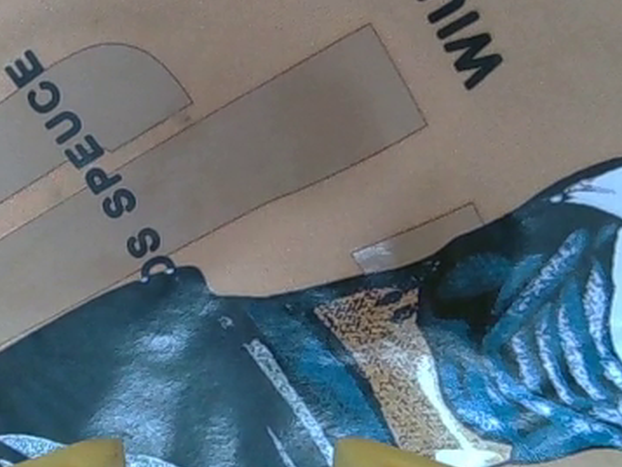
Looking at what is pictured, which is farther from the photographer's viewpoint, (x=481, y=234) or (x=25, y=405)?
(x=25, y=405)

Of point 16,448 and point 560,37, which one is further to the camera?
point 16,448

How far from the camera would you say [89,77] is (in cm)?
10.5

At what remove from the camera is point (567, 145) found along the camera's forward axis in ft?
0.331

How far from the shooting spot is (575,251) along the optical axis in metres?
0.105

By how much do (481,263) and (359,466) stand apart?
0.129 feet

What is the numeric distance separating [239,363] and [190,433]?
1.8cm

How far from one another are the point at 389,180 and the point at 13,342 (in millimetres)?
75

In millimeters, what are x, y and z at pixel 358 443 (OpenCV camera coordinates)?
(6, 27, 89)

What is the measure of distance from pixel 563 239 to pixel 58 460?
7.7cm

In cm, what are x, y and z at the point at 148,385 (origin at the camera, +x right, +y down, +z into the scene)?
(-3.0, 2.8, 12.2)

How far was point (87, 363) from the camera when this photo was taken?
0.122 m

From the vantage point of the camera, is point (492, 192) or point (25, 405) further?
point (25, 405)

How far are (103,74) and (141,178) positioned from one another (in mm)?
18

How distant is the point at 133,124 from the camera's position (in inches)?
4.21

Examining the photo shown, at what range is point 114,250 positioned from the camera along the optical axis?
0.375 feet

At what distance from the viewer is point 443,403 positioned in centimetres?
11.6

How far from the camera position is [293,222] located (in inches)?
4.29

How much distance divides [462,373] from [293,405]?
1.13 inches

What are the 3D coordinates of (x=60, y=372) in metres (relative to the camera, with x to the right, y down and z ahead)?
(-0.047, 0.026, 0.123)

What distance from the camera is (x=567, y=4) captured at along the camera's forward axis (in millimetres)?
95
